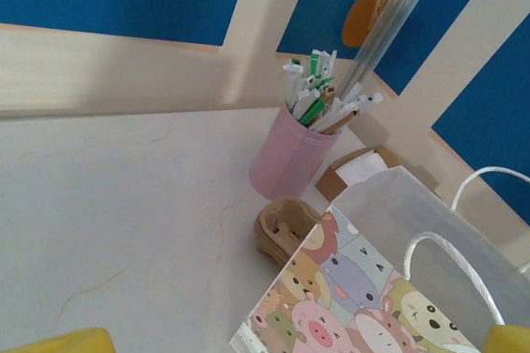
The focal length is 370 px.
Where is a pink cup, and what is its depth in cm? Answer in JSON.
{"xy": [292, 152], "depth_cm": 56.7}
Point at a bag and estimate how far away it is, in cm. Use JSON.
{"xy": [349, 344], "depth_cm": 30.1}
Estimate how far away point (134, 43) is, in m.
0.558
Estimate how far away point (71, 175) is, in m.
0.499
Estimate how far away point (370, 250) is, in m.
0.256
